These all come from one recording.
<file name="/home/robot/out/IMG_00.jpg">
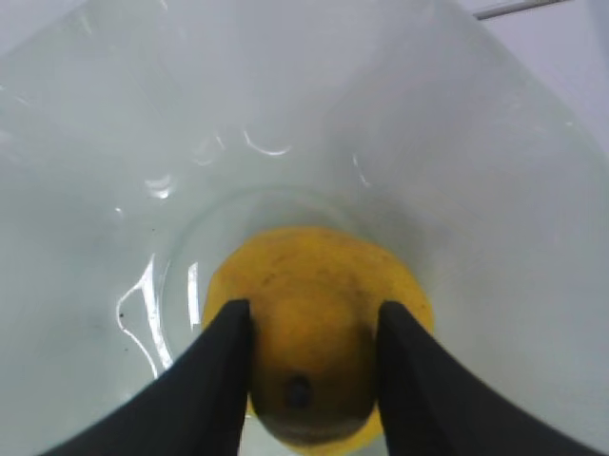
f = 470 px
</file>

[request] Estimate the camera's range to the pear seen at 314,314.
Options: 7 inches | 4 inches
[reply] 4 inches
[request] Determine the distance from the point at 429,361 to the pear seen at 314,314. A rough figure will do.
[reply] 1 inch
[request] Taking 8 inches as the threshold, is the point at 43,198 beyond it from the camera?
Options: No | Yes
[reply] No
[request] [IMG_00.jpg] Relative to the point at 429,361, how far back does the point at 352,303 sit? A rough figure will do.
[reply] 1 inch
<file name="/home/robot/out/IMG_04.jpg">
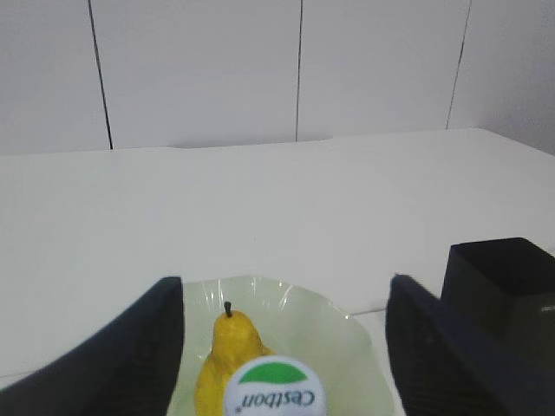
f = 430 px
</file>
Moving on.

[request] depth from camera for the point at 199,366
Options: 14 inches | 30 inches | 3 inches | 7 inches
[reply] 14 inches
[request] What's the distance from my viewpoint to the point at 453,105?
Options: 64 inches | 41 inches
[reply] 41 inches
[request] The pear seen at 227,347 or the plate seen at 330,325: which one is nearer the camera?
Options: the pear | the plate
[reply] the pear
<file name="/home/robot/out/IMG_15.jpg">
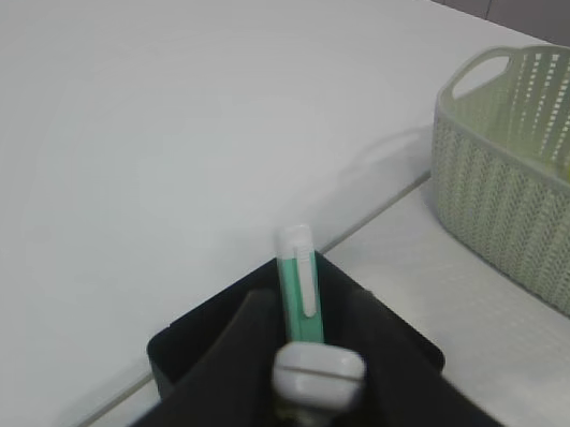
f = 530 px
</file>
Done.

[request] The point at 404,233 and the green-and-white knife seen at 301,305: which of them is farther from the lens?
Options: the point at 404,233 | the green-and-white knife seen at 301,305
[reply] the point at 404,233
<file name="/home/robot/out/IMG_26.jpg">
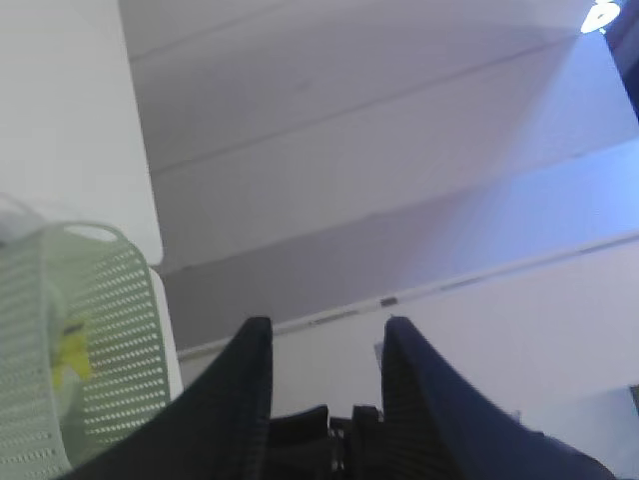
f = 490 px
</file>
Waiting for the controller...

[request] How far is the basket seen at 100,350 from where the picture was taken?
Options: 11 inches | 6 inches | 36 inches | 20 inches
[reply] 20 inches
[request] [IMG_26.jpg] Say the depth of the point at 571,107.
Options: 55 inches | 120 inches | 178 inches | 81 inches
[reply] 55 inches
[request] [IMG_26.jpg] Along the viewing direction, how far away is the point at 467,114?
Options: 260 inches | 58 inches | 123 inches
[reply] 58 inches
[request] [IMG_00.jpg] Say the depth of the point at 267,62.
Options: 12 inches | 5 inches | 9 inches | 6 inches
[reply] 6 inches
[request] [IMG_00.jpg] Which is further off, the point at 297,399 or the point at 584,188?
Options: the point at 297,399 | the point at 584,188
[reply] the point at 584,188
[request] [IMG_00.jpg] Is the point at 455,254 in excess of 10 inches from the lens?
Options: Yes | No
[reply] No
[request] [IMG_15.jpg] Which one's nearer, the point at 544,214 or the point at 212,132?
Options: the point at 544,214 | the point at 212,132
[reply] the point at 544,214
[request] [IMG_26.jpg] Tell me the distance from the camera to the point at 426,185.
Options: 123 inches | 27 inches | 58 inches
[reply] 58 inches
